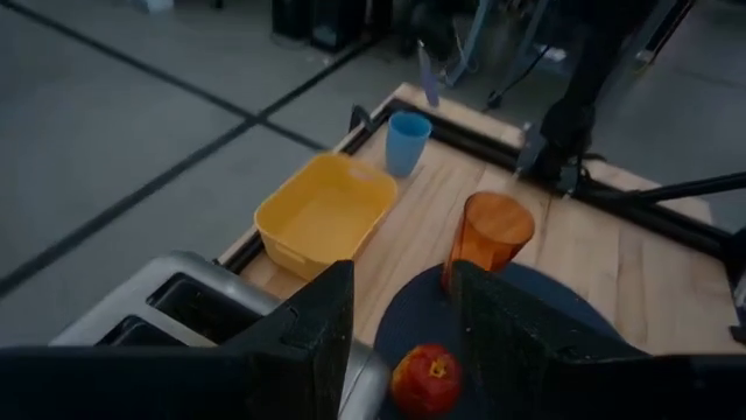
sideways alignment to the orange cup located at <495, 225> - right: 146 millimetres
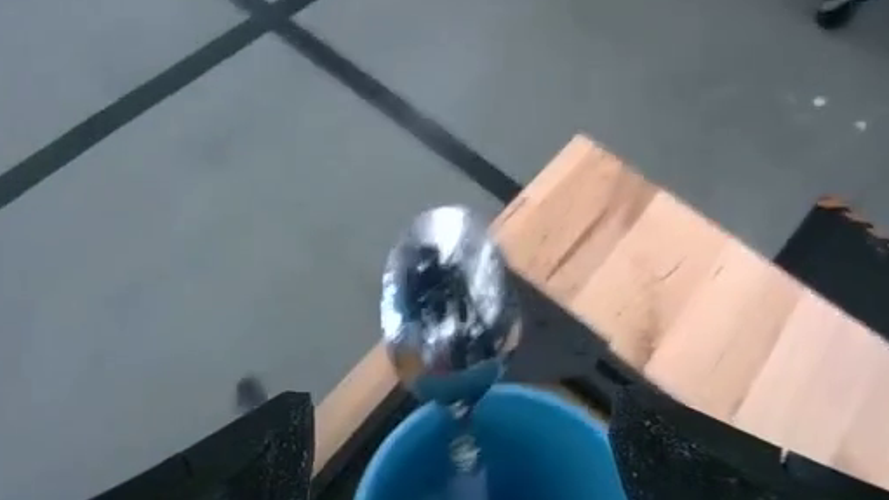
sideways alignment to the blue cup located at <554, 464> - right: 32 millimetres
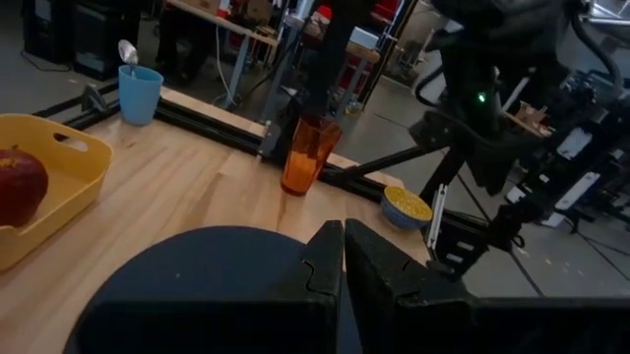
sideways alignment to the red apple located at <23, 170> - left: 338 millimetres
